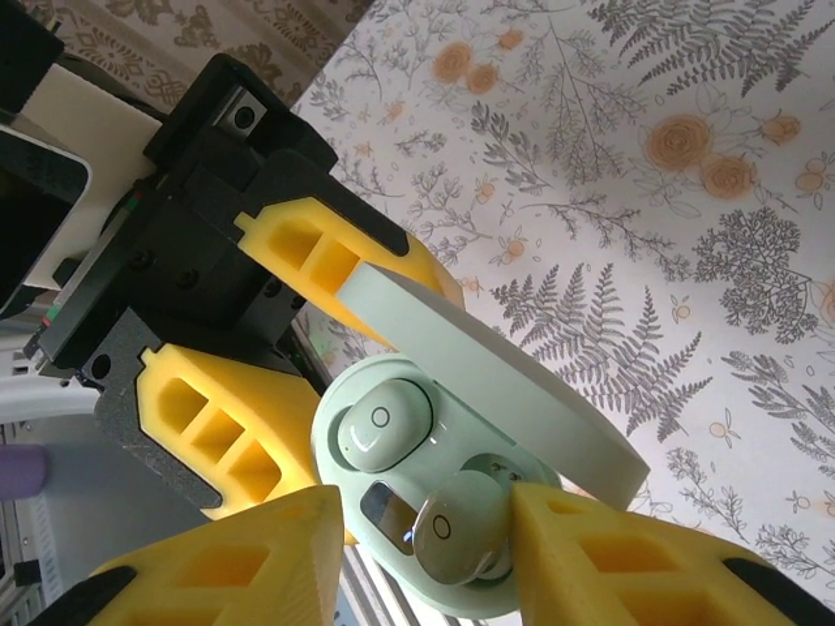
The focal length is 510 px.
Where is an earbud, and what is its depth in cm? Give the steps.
Location: (386, 424)
Opposite edges: (346, 459), (424, 392)
Apparent span = sqrt((424 - 346)^2 + (459 - 392)^2) = 103 px
Physical span: about 2.1 cm
Distance from the camera = focal length * physical span / apparent span = 510 * 2.1 / 103 = 10.4 cm
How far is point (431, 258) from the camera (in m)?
0.12
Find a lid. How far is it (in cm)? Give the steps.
Location: (465, 355)
Opposite edges: (354, 273), (640, 487)
Apparent span = sqrt((640 - 354)^2 + (487 - 273)^2) = 357 px
Physical span: about 5.8 cm
Distance from the camera = focal length * physical span / apparent span = 510 * 5.8 / 357 = 8.3 cm
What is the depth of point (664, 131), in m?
0.35
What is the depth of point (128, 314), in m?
0.12
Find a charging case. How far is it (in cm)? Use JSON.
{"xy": [505, 416], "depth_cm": 8.1}
